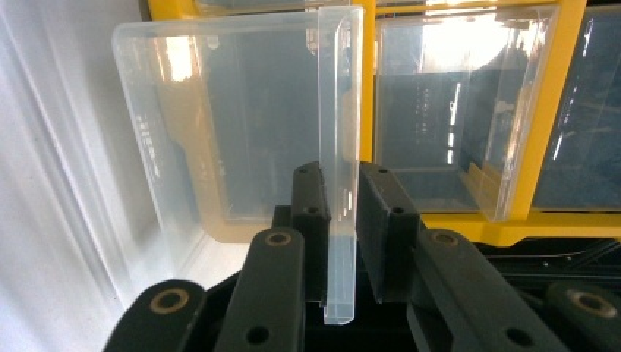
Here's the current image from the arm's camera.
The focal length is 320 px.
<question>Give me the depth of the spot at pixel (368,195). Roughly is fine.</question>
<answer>9 cm</answer>
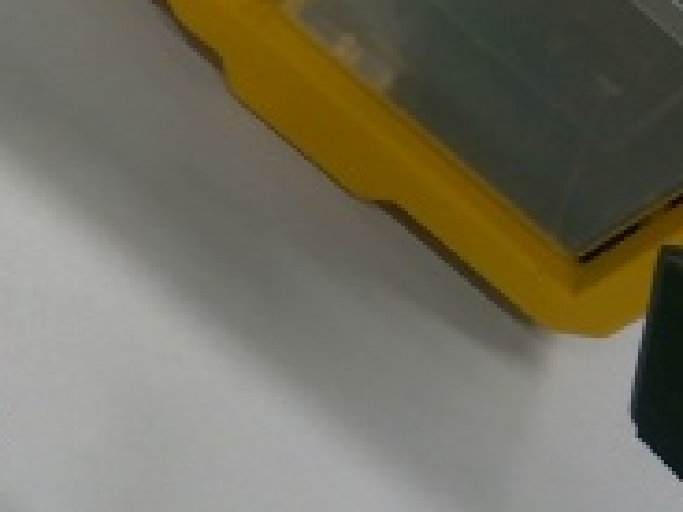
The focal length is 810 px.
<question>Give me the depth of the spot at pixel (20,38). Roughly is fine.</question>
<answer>20 cm</answer>
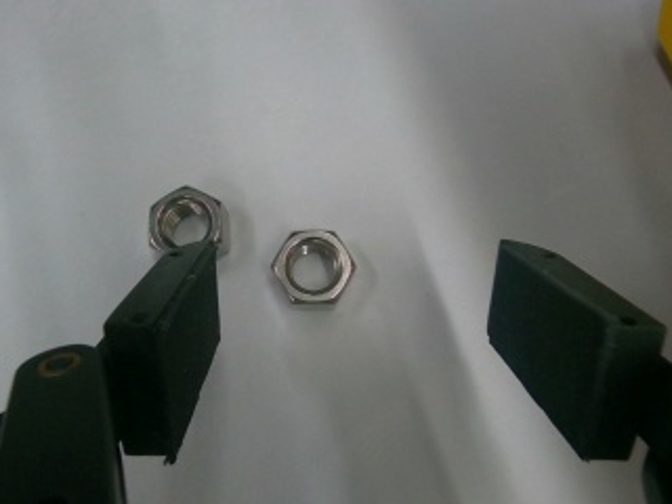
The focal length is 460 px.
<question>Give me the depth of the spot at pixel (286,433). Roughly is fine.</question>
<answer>12 cm</answer>
